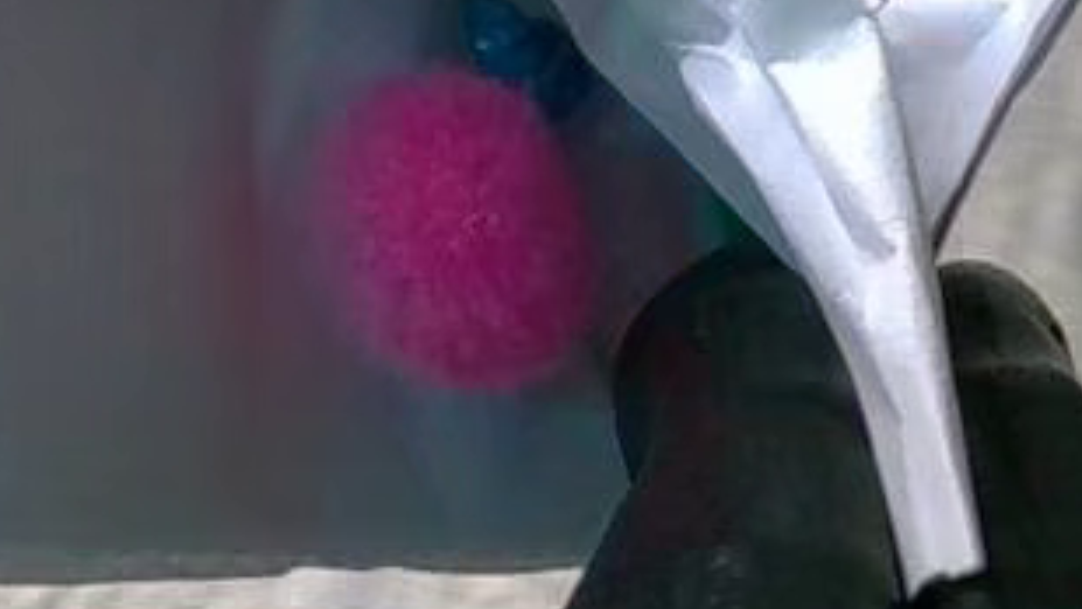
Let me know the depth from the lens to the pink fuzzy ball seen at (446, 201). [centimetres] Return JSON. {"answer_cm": 10.1}
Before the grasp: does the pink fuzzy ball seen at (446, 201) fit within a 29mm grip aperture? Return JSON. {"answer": true}
